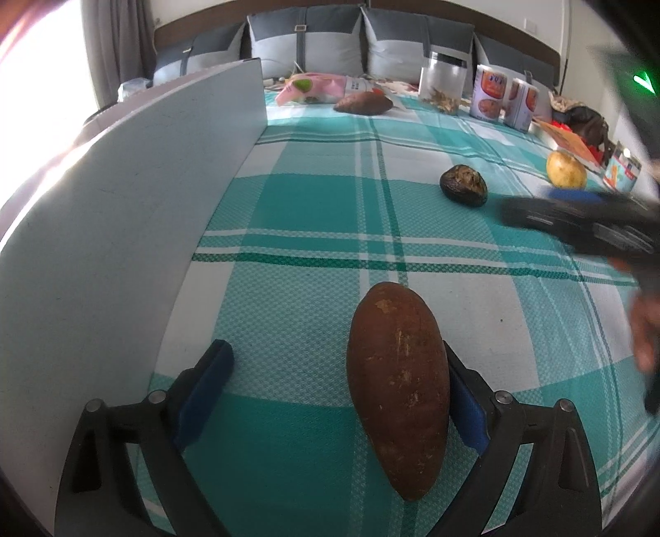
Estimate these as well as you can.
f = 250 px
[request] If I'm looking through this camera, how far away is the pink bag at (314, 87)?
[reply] 13.1 in
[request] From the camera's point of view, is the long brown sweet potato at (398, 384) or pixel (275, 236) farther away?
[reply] pixel (275, 236)
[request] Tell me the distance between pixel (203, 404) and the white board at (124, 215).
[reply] 3.4 in
